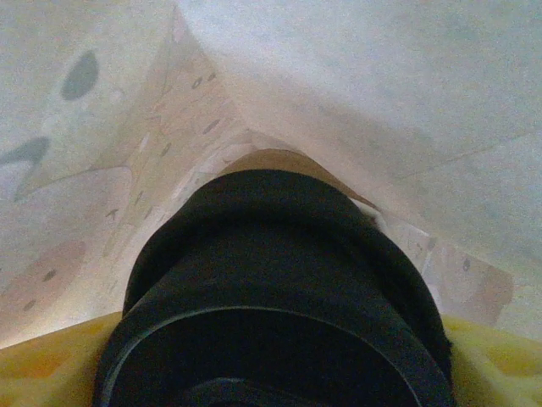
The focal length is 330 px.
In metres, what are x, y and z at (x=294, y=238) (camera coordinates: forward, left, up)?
(0.076, -0.006, -0.008)

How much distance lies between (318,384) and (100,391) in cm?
4.6

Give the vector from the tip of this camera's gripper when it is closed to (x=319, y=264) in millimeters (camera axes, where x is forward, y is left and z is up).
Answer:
(-24, -9, 23)

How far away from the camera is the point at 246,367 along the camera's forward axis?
0.07m

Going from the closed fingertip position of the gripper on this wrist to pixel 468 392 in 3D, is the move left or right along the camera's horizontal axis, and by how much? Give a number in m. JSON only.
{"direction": "right", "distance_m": 0.040}

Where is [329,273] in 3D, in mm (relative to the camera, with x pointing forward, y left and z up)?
(67, -12, -14)

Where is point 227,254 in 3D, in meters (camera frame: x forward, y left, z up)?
(0.069, 0.008, -0.010)

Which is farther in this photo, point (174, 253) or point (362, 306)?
point (174, 253)

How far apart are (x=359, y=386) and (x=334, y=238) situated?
0.105 feet

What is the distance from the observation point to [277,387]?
0.07 meters

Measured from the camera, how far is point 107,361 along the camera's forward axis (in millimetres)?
65

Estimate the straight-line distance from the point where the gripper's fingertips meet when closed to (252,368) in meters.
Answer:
0.02

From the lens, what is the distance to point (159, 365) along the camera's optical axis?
0.07m

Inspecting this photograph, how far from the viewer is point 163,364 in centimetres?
7.0

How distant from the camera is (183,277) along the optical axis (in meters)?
0.06

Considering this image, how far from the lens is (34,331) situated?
102 millimetres

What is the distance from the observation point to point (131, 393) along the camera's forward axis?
0.07m

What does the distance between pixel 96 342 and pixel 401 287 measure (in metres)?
0.07

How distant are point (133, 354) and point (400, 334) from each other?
52 mm

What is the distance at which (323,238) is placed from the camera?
0.08 meters

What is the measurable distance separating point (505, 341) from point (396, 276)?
0.03 m

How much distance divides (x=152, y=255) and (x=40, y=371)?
30 millimetres

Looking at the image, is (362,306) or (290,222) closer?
(362,306)
